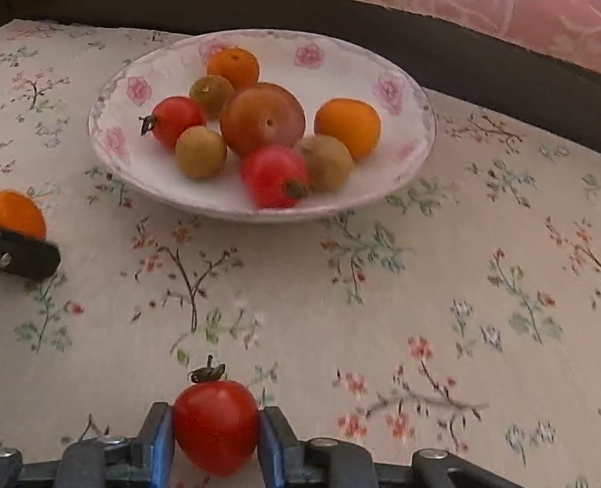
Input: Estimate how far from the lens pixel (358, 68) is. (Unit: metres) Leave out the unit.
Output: 0.31
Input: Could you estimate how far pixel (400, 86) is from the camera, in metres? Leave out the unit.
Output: 0.29
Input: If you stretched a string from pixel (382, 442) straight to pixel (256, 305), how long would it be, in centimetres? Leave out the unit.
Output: 8
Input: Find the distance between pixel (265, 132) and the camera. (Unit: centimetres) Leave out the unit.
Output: 24
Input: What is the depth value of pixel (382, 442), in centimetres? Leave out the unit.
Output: 17
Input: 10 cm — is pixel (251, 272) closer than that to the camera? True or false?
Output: false
